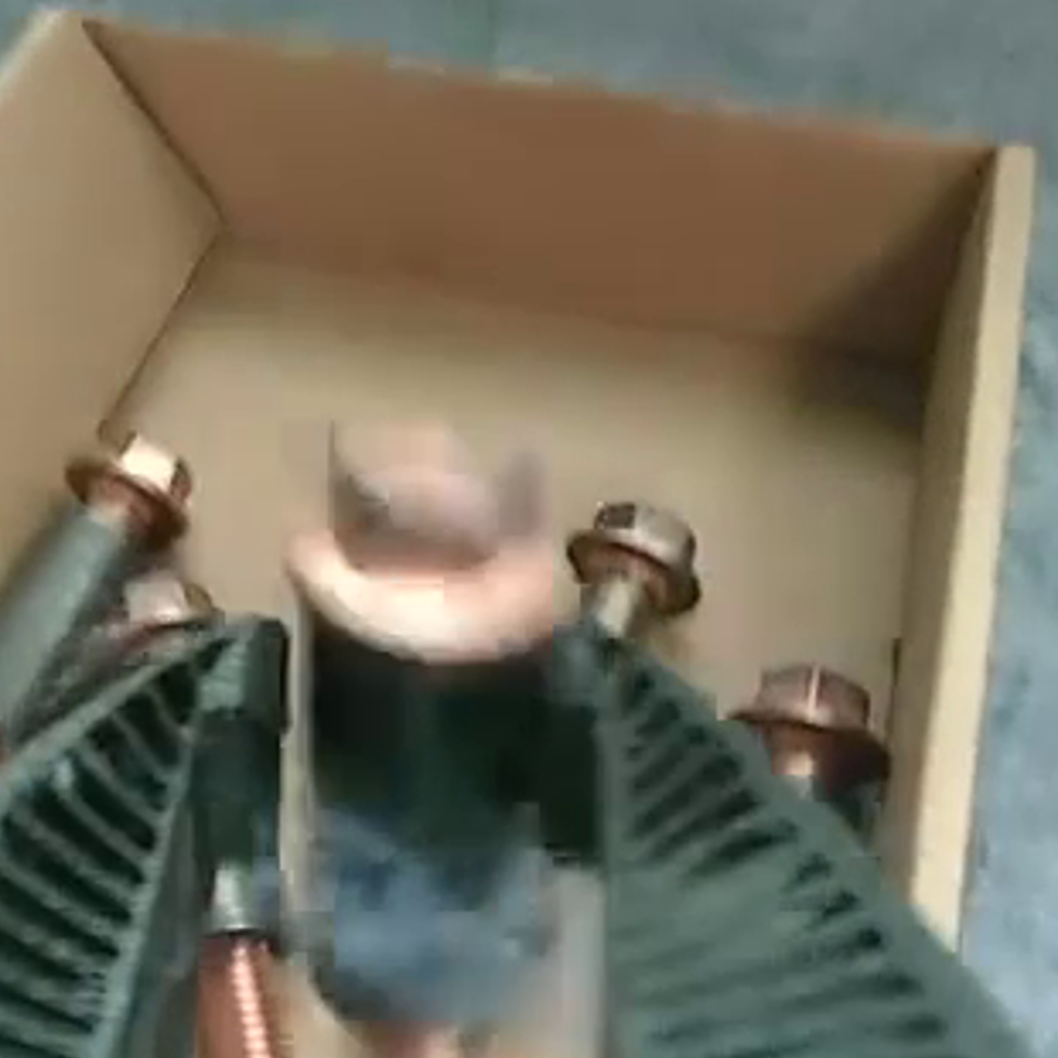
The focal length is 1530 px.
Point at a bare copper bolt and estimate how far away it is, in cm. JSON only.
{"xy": [636, 571], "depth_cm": 21.6}
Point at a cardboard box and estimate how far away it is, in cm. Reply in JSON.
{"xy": [742, 315], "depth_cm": 25.3}
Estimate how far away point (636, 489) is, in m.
0.243
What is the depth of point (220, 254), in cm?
28.1
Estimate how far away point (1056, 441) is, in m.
0.242
